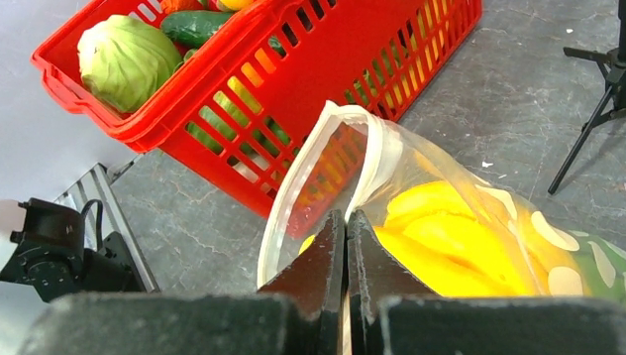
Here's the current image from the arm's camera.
| pixel [97, 177]/pixel [1, 313] farther from lens | Pixel [97, 177]. |
| depth to pixel [154, 34] | 43.7 cm. |
| pixel [587, 188] distance from viewpoint | 35.7 cm. |
| pixel [239, 3] vs pixel [308, 268] farther | Pixel [239, 3]. |
| pixel [239, 3] to pixel [587, 188] dist | 33.2 cm. |
